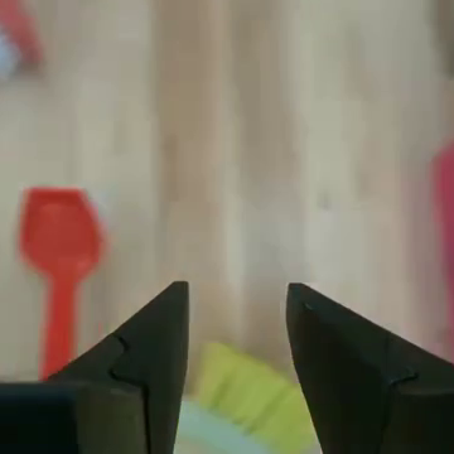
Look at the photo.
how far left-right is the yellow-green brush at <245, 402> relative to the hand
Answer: 1.2 centimetres right.
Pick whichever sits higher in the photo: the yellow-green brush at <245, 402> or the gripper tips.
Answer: The gripper tips.
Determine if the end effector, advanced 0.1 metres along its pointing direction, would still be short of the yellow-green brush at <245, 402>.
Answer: Nope.
